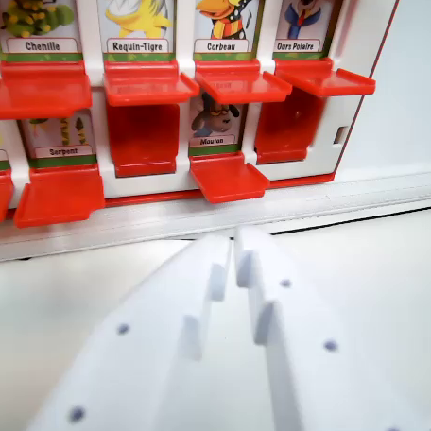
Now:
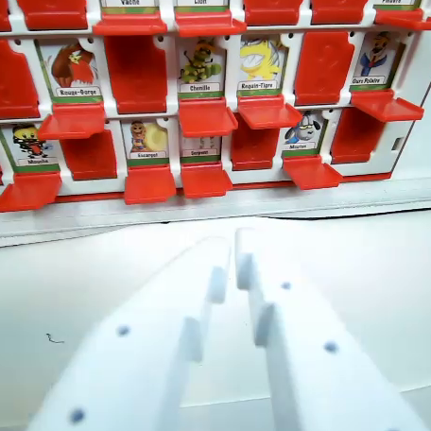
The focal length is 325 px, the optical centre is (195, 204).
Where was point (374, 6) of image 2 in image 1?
out of view
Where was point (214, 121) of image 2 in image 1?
[49, 94]
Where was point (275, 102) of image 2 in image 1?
[165, 72]
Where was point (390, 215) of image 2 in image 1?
[336, 227]
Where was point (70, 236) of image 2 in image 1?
out of view
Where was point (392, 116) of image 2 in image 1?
[334, 89]
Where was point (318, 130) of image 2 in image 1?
[237, 118]
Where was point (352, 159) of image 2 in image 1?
[283, 157]
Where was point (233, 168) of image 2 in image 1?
[117, 174]
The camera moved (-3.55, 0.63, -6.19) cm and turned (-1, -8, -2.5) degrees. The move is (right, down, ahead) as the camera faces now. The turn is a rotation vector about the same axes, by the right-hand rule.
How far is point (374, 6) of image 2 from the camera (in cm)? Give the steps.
Match in image 1: out of view, so can't triangulate
Estimated depth ≈ 16.0 cm
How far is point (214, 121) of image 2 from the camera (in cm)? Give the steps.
Match in image 1: (49, 94)
Lens distortion: small
Without the rotation = (49, 94) rotated by (1, 8, 2.5) degrees = (105, 88)
Shift in x = 105 - 214 = -109 px
Pixels from centre = 105 - 195 = -90 px
Depth = (focal length · move right - pixels from centre · move ahead) / shift = (325 · (-3.55) - (-90) · (-6.19)) / (-109) = (-1153.75 - 557.1) / (-109) = -1710.85 / (-109) = 15.7 cm
